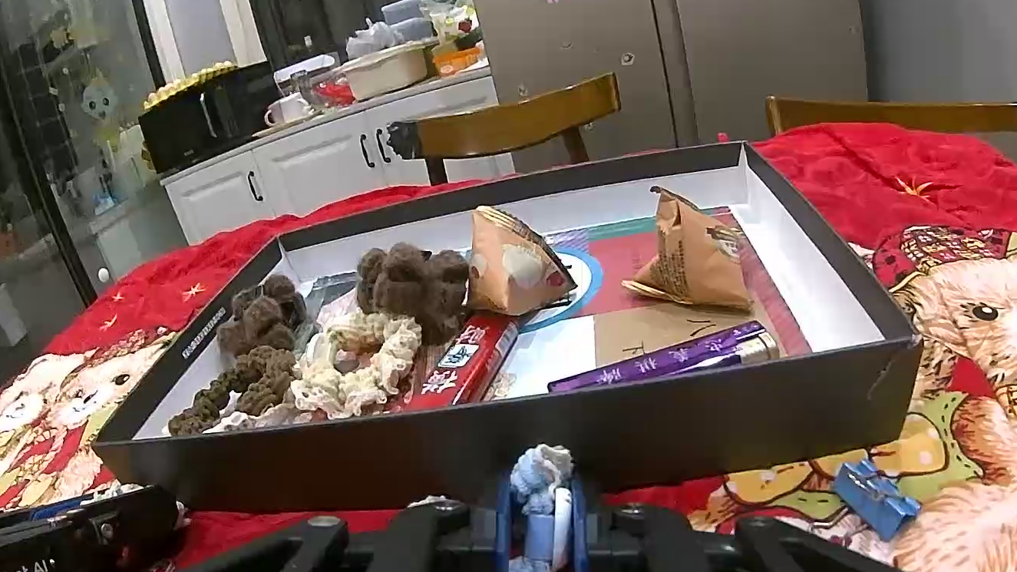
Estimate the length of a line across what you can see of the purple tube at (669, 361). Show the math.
Physical span ≈ 8.2 cm
Edge pixels: (548, 390), (770, 337)
Apparent span = √((770 − 548)² + (390 − 337)²) = 228 px
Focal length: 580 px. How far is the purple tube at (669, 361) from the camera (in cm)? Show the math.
Depth = focal length × physical span ÷ apparent span = 580 × 8.2 ÷ 228 = 20.9 cm
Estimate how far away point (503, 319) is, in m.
0.251
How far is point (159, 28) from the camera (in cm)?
175.3
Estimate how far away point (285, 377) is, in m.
0.240
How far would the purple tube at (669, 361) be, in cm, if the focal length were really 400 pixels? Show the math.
Depth = focal length × physical span ÷ apparent span = 400 × 8.2 ÷ 228 = 14.4 cm
